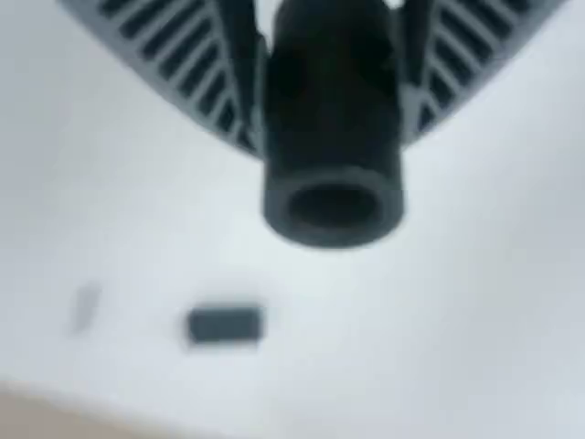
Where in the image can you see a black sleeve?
(334, 182)

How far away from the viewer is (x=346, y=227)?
0.397ft

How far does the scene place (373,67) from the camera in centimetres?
11.1

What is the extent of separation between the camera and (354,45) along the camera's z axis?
112 millimetres

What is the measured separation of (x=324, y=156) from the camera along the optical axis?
0.100 metres
